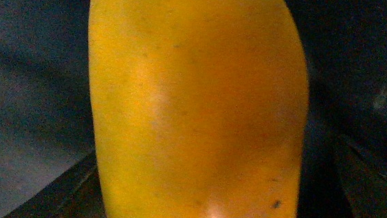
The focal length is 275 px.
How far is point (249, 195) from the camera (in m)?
0.06
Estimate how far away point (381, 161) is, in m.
0.08
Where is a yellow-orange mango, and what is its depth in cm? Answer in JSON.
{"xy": [196, 92], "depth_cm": 5.9}
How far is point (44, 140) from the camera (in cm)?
10.2
